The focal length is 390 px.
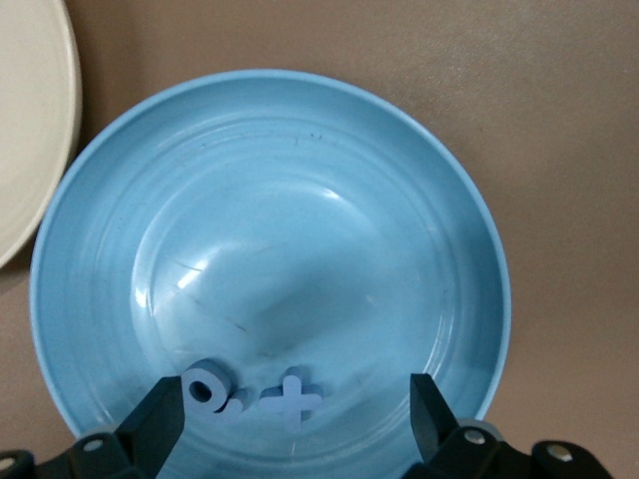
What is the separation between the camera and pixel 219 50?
0.171m

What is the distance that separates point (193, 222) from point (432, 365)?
12.8cm

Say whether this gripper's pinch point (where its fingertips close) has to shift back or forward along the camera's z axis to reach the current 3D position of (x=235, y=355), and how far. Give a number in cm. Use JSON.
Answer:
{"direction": "forward", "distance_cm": 2.1}

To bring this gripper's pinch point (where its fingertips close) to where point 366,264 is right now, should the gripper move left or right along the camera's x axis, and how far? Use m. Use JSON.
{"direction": "right", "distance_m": 0.031}

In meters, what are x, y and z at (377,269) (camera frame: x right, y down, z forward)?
(0.026, 0.013, 0.177)

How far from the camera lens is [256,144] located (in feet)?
0.554

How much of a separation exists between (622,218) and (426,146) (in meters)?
0.105

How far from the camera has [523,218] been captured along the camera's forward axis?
17.7 centimetres

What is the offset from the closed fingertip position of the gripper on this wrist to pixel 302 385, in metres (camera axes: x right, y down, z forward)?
(0.001, 0.009, 0.020)

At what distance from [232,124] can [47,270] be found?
98 mm

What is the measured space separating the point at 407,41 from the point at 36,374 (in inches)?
9.49

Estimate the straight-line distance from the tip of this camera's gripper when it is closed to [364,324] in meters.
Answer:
0.041

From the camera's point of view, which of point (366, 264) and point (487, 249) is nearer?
point (487, 249)

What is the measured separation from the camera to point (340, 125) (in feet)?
0.527

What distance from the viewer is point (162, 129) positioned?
15.8 centimetres

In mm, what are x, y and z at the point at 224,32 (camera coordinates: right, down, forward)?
(-43, -93, 170)

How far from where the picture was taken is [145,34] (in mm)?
171

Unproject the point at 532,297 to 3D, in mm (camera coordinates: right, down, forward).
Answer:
(100, 27, 182)

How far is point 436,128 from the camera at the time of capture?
0.567 ft

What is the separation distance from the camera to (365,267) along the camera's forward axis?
0.177m

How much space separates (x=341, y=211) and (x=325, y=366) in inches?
2.92

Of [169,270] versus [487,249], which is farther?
[169,270]

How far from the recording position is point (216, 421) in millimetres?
182

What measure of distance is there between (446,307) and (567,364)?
72 mm
